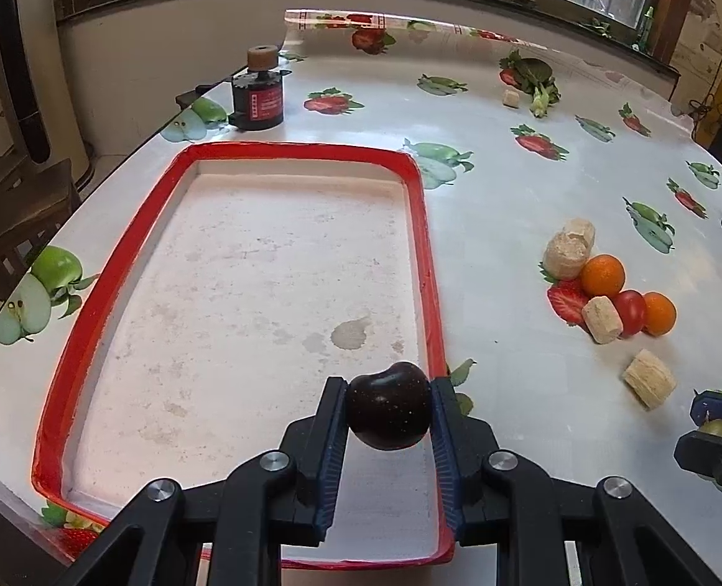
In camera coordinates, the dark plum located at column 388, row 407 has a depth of 10.9 cm.
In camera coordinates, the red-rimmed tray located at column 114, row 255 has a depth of 21.6 cm.
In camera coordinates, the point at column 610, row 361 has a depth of 22.4 cm.
